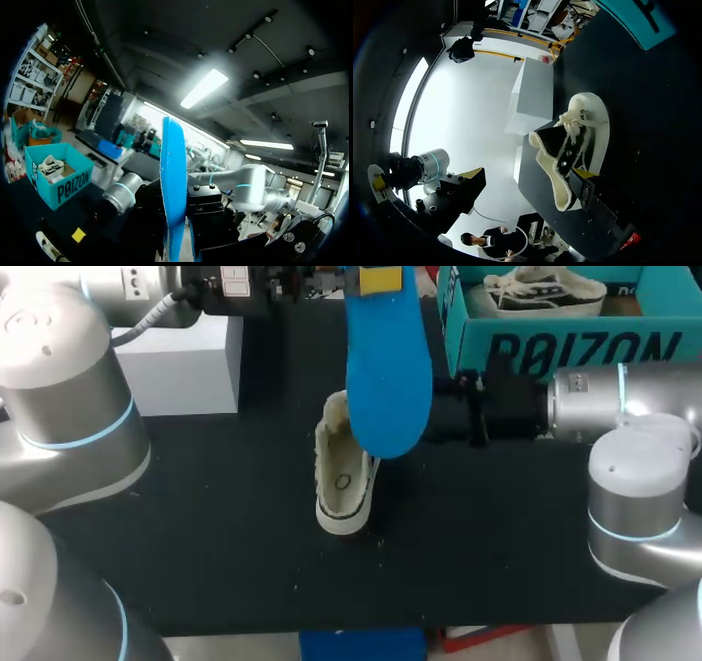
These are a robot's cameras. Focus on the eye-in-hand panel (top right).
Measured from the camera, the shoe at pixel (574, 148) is 0.176 m away.
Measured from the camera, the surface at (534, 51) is 1.883 m away.
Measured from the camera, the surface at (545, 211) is 0.329 m away.
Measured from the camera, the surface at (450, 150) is 1.345 m away.
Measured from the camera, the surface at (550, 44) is 1.612 m away.
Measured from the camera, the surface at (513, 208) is 1.419 m away.
